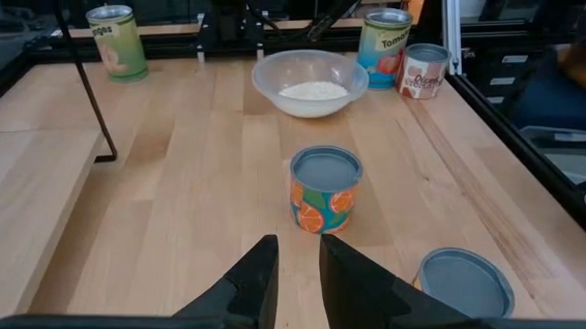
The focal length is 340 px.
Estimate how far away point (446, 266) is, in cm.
26.1
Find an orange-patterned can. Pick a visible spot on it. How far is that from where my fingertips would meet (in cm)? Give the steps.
Where the fingertips would meet: pixel (297, 247), depth ≈ 11.0 cm
Orange-patterned can: pixel (325, 190), depth ≈ 27.9 cm
Ahead = object depth - fingertip depth = 27.9 - 11.0 = 16.9 cm
Right of the fingertips ≈ 3.9 cm
Down from the fingertips ≈ -1.7 cm
Total distance = sqrt(ahead^2 + right^2 + down^2) = sqrt(16.9^2 + 3.9^2 + (-1.7)^2) = 17.4 cm
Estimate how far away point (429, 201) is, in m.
0.35
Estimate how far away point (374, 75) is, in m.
0.50
